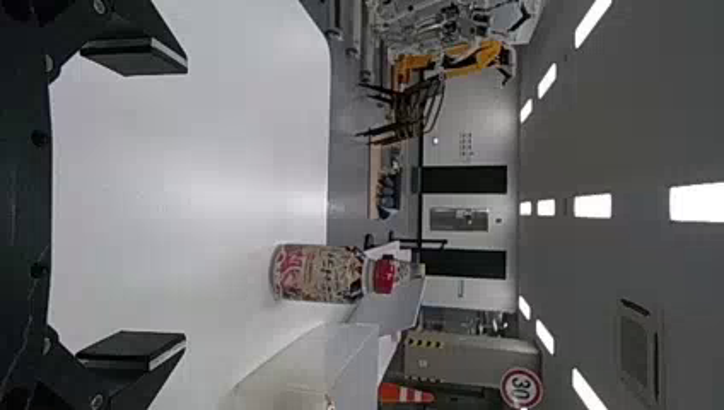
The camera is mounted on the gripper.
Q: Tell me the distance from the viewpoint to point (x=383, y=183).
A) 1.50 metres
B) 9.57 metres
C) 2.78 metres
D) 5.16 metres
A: D
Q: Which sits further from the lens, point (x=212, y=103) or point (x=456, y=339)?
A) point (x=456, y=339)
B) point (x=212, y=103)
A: A
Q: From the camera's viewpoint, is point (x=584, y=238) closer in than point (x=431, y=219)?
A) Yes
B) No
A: A
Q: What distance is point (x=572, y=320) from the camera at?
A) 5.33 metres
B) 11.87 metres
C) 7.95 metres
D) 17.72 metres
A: A
